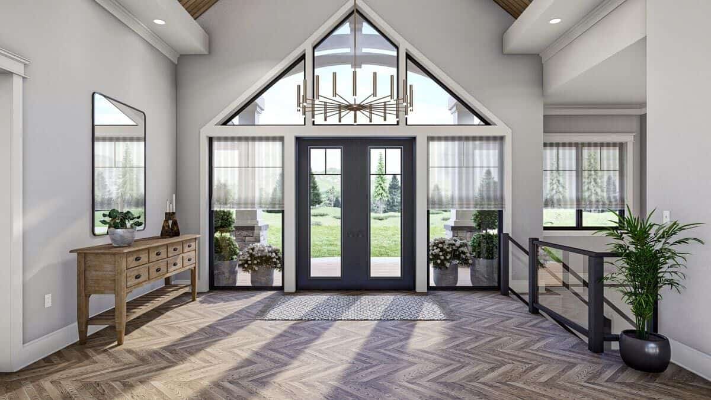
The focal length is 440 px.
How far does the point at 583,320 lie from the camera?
13.4 ft

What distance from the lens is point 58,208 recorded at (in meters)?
3.84

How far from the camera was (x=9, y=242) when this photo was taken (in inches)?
132

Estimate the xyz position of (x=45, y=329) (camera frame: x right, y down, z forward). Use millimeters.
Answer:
(-2626, 1094, 3705)

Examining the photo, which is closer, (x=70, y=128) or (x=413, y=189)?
(x=70, y=128)

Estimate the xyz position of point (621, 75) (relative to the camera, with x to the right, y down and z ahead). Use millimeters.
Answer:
(3228, -1512, 5316)

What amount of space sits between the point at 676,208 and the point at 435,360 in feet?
7.68

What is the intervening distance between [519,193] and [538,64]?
6.07 feet

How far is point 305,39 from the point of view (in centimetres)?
619

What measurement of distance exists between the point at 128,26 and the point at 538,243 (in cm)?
525

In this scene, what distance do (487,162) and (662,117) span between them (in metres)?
2.59

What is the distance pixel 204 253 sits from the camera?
6188mm

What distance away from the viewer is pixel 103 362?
3586mm

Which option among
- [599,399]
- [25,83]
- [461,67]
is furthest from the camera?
[461,67]

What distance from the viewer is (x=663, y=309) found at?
12.3 ft

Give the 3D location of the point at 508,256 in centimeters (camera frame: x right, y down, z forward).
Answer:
(210, 77, 602)

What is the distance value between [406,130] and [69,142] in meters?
4.02

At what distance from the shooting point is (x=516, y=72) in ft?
20.4

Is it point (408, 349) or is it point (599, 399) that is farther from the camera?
point (408, 349)

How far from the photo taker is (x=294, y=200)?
6172 millimetres

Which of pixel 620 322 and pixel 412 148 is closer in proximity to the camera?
pixel 620 322

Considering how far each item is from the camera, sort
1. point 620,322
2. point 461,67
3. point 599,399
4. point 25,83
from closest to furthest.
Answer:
1. point 599,399
2. point 25,83
3. point 620,322
4. point 461,67

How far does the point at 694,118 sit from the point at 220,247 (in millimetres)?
5603
